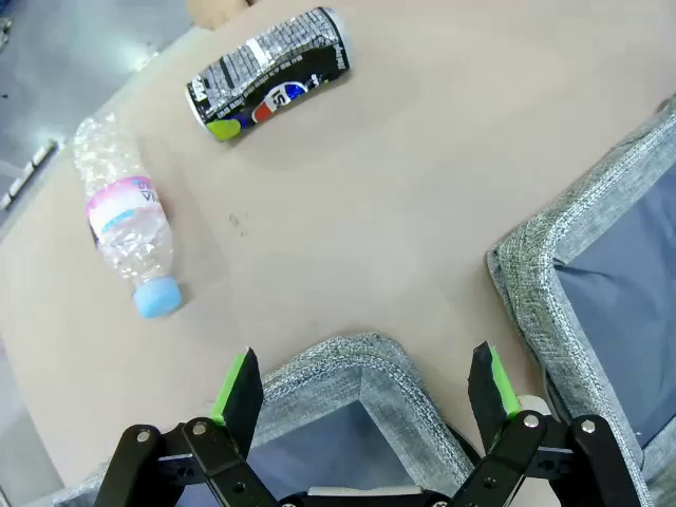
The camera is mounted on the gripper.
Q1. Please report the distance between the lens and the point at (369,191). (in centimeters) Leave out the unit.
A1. 24.7

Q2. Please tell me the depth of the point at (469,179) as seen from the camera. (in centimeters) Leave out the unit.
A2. 23.7

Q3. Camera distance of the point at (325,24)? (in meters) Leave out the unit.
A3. 0.212

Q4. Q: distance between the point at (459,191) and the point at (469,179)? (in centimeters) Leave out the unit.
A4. 1.1

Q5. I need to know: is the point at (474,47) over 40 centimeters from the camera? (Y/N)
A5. N.

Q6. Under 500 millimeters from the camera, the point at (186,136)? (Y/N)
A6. Y.

